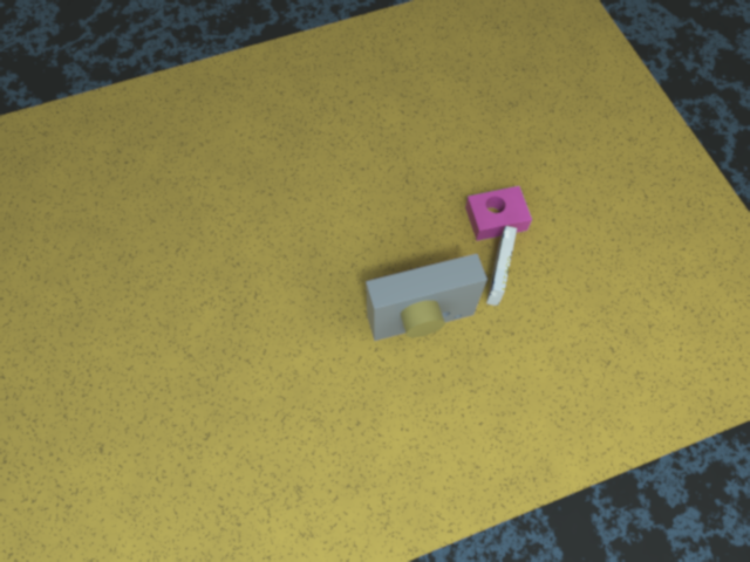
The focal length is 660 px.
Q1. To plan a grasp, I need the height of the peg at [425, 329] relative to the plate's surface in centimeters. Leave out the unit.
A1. 2.8

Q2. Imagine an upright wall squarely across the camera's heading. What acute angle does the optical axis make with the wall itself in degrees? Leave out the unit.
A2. 25

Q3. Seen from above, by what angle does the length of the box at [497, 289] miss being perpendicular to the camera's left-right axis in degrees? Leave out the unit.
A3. 15

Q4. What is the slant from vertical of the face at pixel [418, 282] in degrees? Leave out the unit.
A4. 90

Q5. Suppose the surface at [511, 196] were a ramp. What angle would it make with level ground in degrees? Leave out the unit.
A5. 1

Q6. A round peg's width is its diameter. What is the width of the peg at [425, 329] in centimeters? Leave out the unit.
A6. 5.2

